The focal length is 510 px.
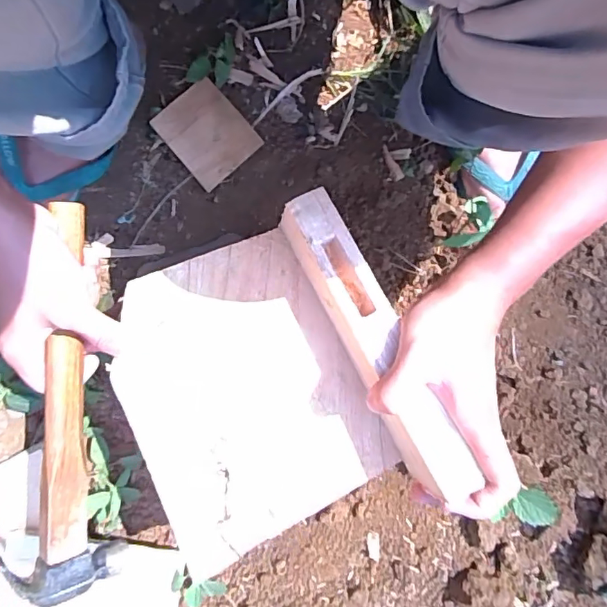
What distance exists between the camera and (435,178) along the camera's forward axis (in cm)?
54.9

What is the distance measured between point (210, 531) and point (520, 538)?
10.27 inches

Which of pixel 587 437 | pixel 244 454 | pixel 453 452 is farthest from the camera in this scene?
pixel 587 437

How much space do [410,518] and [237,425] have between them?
0.183 m

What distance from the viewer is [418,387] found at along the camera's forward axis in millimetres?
335

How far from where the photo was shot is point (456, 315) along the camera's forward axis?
13.40 inches

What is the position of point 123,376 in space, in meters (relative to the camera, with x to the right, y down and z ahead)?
(-0.135, 0.052, 0.379)

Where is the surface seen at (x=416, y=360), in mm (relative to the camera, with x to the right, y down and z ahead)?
(69, 33, 329)

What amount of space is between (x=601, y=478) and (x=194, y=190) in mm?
449

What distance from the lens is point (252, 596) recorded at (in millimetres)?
488

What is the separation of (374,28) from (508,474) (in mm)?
479

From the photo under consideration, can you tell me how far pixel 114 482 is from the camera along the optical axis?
497 millimetres

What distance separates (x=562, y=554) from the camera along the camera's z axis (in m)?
0.462

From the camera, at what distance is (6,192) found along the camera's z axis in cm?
31.4

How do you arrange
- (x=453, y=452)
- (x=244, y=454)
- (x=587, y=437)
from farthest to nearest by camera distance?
(x=587, y=437) → (x=244, y=454) → (x=453, y=452)

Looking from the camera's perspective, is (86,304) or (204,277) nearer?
(86,304)

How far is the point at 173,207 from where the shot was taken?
513 mm

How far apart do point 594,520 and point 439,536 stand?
0.124 meters

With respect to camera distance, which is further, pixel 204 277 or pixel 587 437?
pixel 587 437

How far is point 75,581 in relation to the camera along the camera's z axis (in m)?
0.370

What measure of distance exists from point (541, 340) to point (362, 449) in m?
0.221

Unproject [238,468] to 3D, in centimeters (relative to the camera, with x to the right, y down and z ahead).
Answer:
(-4.9, 11.7, 38.5)
